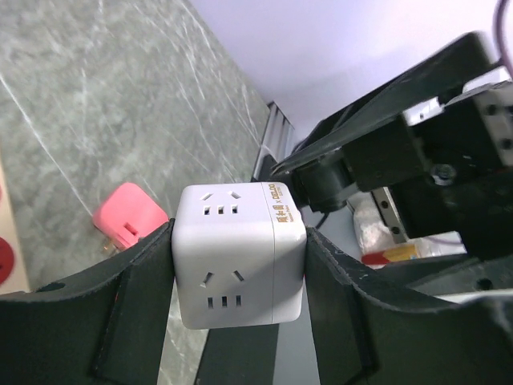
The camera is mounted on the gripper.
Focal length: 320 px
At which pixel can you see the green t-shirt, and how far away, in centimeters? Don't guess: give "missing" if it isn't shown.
missing
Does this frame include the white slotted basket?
Nope.
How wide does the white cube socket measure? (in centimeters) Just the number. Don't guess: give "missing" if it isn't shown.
5.5
